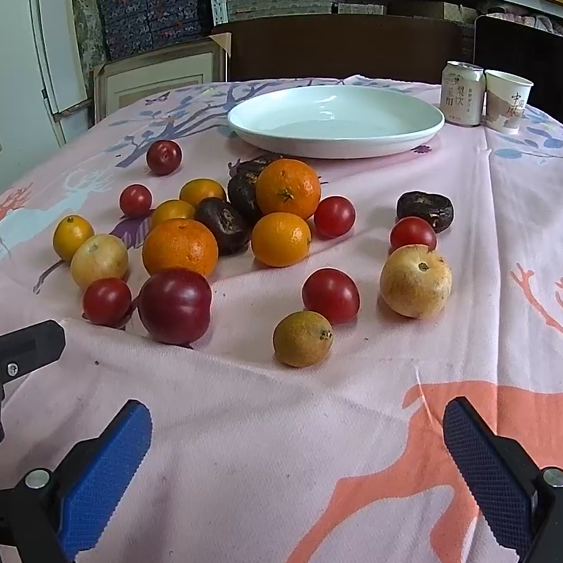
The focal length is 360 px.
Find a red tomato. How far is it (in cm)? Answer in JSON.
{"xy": [328, 293], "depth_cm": 18.3}
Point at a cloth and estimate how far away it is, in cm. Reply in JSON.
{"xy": [295, 516], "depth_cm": 12.3}
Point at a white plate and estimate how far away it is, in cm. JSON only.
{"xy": [338, 119], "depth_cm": 43.0}
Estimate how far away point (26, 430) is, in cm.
14.9
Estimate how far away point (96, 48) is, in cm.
116.5
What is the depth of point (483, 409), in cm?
15.0
